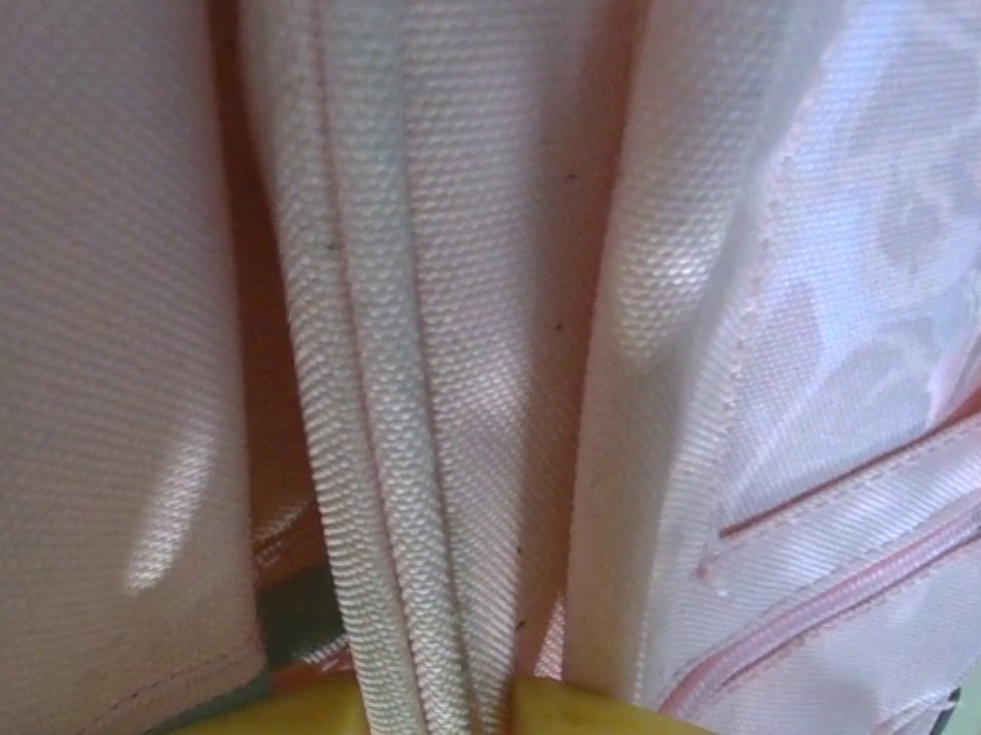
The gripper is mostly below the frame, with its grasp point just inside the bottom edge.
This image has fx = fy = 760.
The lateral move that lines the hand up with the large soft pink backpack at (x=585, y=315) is 0.6 in right.
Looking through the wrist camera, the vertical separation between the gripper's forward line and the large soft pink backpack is 1.9 in up.
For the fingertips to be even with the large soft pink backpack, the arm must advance 0.4 in.
